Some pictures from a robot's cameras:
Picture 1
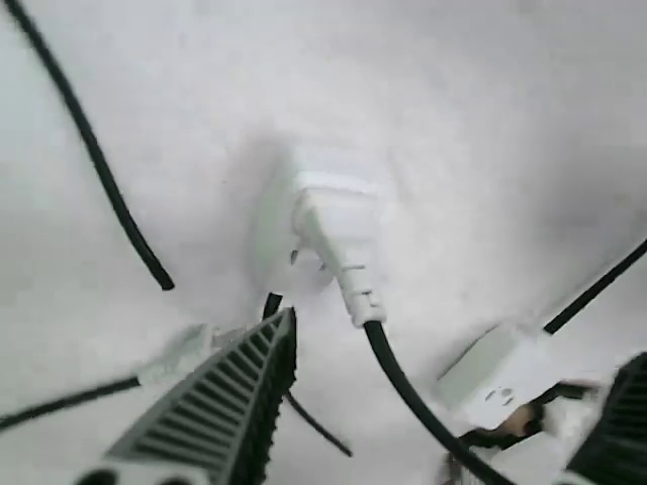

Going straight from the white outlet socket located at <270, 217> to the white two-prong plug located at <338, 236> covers 3.7 centimeters.
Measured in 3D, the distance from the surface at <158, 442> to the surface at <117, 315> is 10.5 centimeters.
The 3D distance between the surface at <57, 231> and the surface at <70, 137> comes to 3.5 centimeters.
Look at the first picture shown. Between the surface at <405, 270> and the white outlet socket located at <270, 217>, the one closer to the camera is the white outlet socket located at <270, 217>.
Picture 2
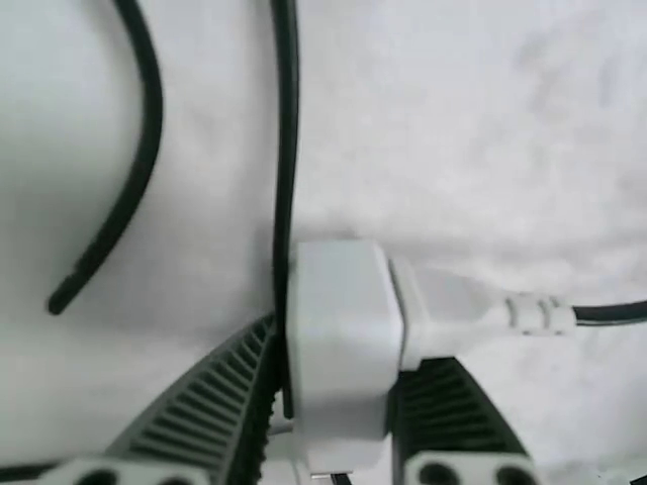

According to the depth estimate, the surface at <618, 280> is 12.8 centimeters from the camera.
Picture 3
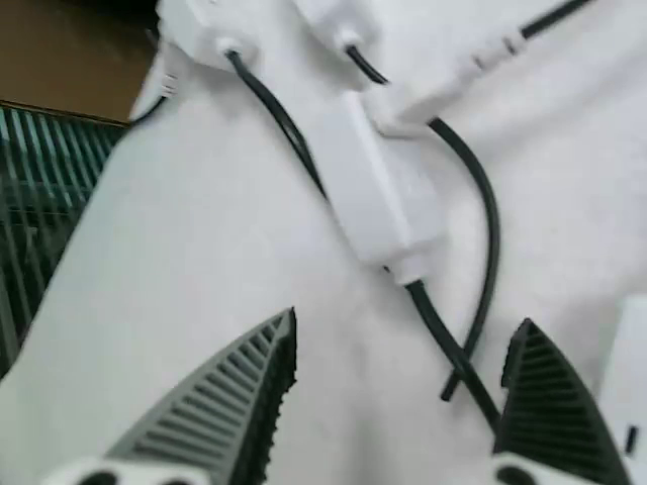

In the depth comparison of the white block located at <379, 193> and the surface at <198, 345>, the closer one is the white block located at <379, 193>.
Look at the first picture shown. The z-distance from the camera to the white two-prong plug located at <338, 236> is 12.6 centimeters.
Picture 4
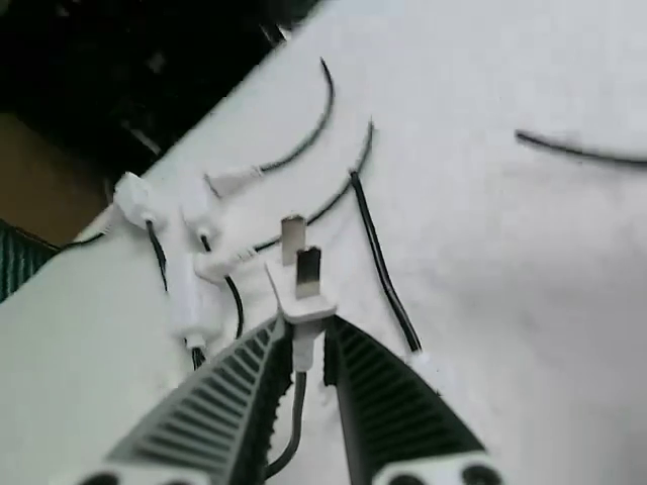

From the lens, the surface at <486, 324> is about 20.9 centimeters away.
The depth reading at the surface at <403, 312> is 22.6 centimeters.
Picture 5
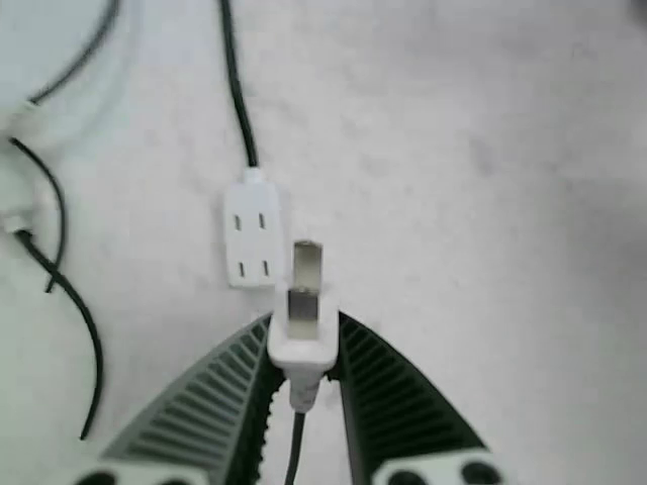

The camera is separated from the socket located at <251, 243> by 22.5 centimeters.
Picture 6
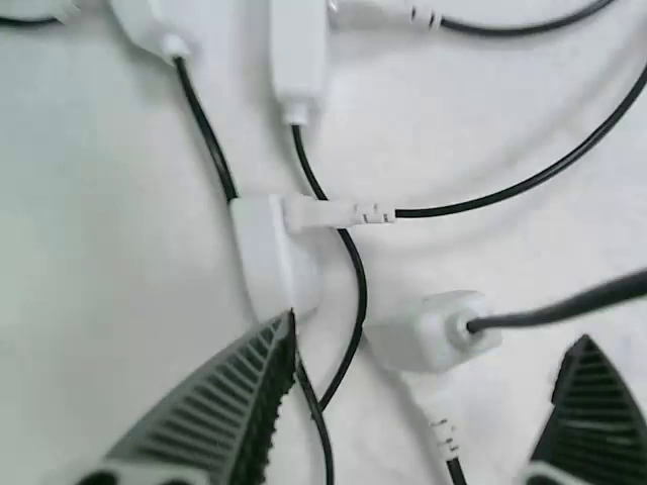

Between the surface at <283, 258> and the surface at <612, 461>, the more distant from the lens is the surface at <283, 258>.
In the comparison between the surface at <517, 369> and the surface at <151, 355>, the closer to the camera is the surface at <517, 369>.
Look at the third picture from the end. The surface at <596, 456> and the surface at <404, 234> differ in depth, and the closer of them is the surface at <596, 456>.
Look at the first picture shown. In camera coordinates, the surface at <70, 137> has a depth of 13.2 centimeters.
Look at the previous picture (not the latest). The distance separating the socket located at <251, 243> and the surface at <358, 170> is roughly 6.3 centimeters.
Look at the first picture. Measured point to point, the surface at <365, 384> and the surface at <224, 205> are 12.0 centimeters apart.
